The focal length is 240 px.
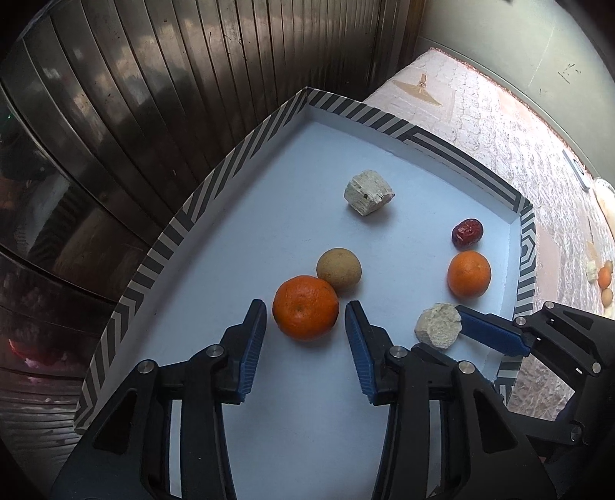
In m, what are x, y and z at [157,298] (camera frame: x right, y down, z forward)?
(-0.095, 0.030, 0.130)

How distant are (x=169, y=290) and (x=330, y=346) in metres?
0.108

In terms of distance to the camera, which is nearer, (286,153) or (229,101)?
(286,153)

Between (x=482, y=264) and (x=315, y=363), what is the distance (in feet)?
0.391

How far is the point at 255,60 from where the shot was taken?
0.635 feet

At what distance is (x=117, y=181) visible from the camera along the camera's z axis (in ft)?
0.460

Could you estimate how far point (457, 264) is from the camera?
0.126m

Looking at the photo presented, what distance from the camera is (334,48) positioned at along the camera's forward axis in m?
0.292

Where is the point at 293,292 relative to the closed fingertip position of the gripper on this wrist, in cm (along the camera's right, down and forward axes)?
(-0.5, -1.6, -2.1)

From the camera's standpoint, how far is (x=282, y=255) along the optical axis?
5.87 inches

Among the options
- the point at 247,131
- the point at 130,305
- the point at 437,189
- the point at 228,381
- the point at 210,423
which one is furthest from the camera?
the point at 247,131

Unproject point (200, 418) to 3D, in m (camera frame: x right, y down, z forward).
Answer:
(-0.028, 0.045, 0.048)

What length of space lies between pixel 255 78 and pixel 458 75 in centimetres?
38.6

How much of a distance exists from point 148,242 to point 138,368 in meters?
0.177

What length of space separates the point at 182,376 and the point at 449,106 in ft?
1.222

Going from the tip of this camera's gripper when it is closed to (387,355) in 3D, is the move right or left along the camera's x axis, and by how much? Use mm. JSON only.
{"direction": "right", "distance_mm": 30}

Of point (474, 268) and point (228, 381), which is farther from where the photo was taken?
point (474, 268)

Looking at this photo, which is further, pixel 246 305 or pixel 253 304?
pixel 246 305

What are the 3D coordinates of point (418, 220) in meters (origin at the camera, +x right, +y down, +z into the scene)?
(0.084, -0.023, 0.158)

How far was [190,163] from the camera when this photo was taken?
212mm

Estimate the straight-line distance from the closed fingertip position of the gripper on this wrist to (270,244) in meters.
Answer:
0.050

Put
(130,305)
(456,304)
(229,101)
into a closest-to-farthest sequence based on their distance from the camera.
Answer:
(130,305), (456,304), (229,101)

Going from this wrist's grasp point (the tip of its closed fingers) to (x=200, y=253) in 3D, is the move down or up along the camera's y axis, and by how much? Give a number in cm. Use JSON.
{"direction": "up", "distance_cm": 3.3}

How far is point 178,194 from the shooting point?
0.219 metres

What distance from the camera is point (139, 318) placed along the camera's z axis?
119mm

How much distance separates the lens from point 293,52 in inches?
8.98

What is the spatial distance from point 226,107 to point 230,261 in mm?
173
